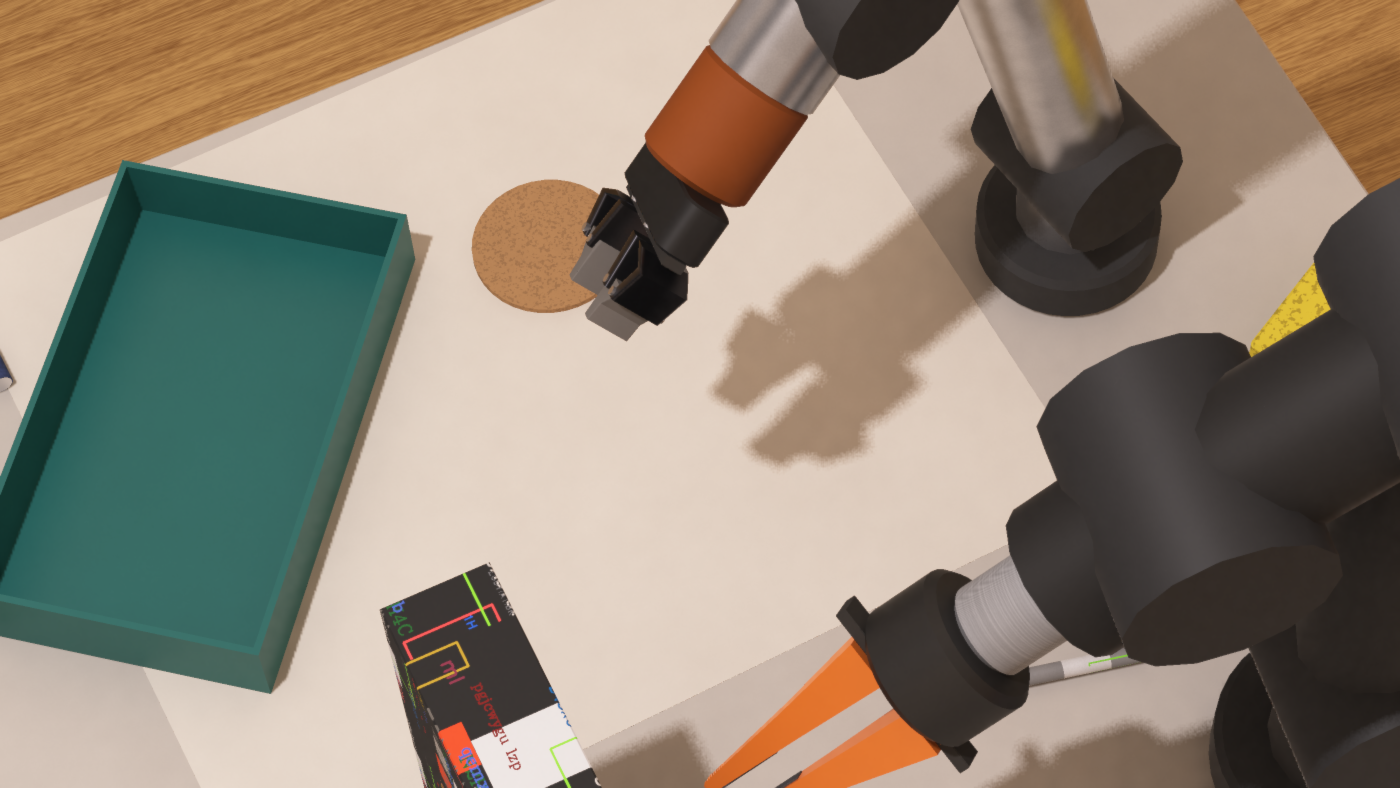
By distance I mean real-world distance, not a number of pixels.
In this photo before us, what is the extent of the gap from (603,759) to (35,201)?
145.1cm

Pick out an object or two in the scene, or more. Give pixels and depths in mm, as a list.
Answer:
- tray (196, 423): 1940 mm

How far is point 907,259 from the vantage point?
6.501 ft

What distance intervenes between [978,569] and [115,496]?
0.472m

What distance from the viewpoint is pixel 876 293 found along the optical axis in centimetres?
197.1

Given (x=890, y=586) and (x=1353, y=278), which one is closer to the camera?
(x=1353, y=278)

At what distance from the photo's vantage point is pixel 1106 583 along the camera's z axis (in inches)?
58.46

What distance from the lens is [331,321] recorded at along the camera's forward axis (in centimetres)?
197.0

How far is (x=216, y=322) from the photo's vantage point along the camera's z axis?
1.972m

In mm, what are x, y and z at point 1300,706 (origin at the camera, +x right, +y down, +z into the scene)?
(288, 150, 1685)

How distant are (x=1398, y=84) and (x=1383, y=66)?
23 mm

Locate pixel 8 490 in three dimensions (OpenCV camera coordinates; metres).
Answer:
(-0.371, 0.052, 1.882)

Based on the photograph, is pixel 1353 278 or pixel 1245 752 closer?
pixel 1353 278

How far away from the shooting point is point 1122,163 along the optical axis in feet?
6.059

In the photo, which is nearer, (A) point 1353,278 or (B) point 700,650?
(A) point 1353,278

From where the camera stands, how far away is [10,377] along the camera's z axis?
195.0 centimetres

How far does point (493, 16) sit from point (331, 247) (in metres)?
1.250

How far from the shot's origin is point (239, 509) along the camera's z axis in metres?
1.912
